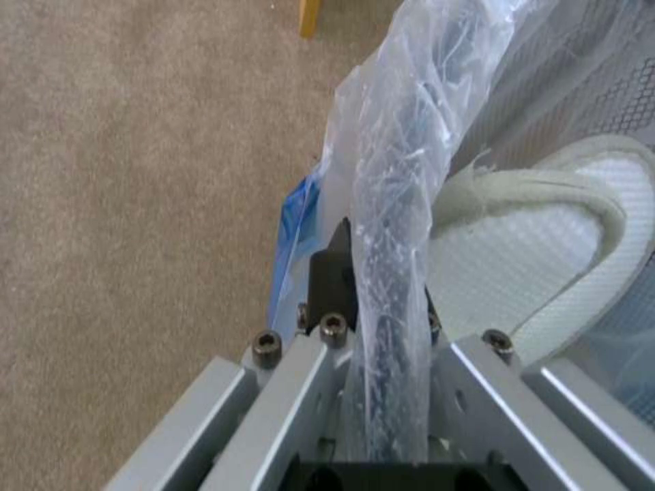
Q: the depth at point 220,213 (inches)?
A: About 18.9 in.
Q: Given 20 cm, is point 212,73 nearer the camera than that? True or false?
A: false
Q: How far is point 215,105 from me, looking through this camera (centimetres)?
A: Roughly 54.0 cm from the viewpoint.
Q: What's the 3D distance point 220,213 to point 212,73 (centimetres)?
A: Roughly 20.3 cm in a straight line.
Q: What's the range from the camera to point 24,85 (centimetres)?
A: 46.3 cm, roughly.
